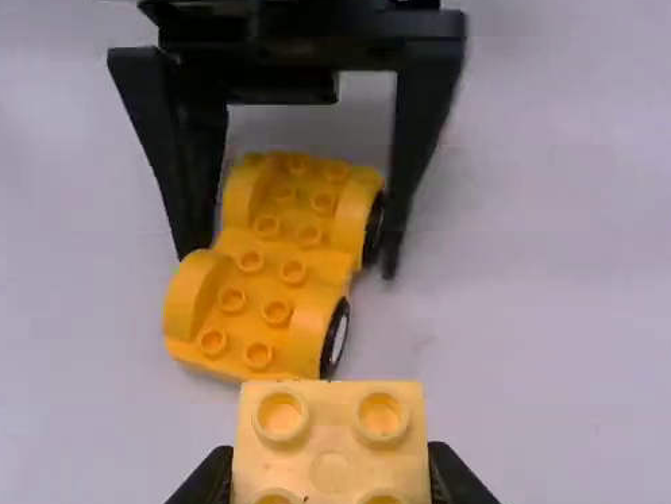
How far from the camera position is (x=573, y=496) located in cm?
15.9

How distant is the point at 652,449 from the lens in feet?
0.544

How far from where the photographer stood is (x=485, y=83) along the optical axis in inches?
10.41

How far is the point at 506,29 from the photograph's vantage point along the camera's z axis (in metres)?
0.287

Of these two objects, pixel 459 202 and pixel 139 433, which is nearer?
pixel 139 433

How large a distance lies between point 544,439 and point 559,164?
0.122 m

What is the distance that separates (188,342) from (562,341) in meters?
0.131

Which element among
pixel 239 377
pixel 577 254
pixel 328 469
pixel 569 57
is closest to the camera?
pixel 328 469

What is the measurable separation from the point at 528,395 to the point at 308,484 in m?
0.119

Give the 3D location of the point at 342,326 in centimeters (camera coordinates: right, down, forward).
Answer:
(0.2, 2.5, 18.0)

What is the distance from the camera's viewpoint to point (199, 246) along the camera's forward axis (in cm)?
19.7

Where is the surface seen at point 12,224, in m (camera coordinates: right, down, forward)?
(-0.143, -0.012, 0.233)

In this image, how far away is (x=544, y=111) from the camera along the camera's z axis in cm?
25.1

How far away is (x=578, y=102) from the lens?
25.4 cm

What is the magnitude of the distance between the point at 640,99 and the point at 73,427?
280mm

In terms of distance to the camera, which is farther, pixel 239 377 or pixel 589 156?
pixel 589 156

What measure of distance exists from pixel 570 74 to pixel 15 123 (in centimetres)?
27.9

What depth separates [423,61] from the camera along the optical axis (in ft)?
0.534

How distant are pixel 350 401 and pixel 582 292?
0.464ft

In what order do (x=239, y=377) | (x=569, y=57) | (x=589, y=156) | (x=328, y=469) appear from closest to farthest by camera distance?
1. (x=328, y=469)
2. (x=239, y=377)
3. (x=589, y=156)
4. (x=569, y=57)

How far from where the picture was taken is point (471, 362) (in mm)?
186

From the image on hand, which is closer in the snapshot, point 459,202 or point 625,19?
point 459,202

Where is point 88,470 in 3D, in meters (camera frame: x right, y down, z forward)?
(-0.083, 0.074, 0.173)
